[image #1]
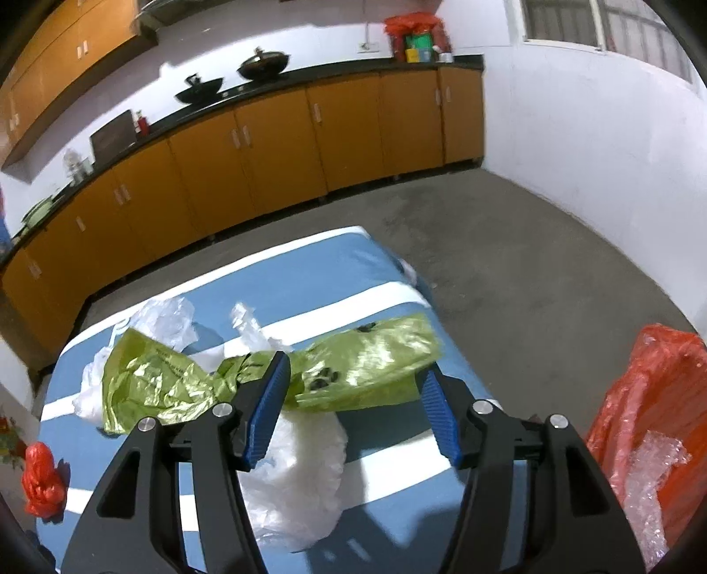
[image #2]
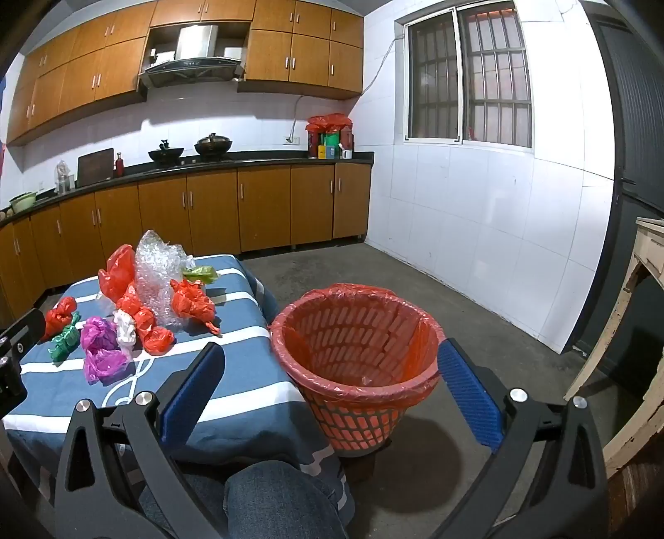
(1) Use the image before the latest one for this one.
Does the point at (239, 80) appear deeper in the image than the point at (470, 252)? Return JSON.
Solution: {"answer": true}
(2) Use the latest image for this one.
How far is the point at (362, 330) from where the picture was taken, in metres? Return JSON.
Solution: {"answer_m": 0.538}
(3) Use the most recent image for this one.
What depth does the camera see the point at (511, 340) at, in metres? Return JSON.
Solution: {"answer_m": 1.073}
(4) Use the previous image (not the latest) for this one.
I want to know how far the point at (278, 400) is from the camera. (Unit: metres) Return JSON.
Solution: {"answer_m": 0.092}
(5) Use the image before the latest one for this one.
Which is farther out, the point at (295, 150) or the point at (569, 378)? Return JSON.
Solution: {"answer": "point at (295, 150)"}
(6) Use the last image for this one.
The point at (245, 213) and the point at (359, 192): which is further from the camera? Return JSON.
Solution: {"answer": "point at (359, 192)"}
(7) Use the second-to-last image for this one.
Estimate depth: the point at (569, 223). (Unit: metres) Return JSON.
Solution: {"answer_m": 1.094}
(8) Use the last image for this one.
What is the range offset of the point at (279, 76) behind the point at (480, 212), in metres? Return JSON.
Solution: {"answer_m": 0.325}
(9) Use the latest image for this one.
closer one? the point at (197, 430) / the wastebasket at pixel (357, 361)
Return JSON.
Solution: {"answer": "point at (197, 430)"}
